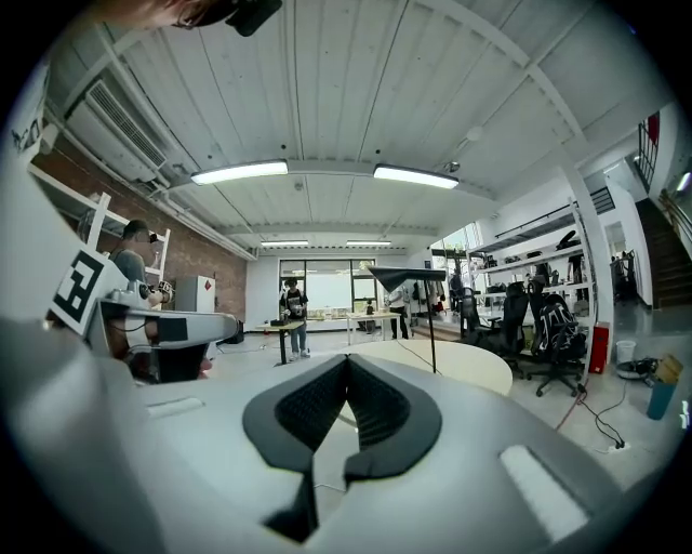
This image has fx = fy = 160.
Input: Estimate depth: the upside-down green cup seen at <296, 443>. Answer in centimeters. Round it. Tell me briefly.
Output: I don't see the upside-down green cup anywhere in the frame.
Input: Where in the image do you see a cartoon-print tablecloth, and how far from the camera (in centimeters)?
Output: I don't see any cartoon-print tablecloth in this image.
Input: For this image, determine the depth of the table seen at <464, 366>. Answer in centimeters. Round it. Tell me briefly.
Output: The distance between the lens and the table seen at <464, 366> is 58 centimetres.
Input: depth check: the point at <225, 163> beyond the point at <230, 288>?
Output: no
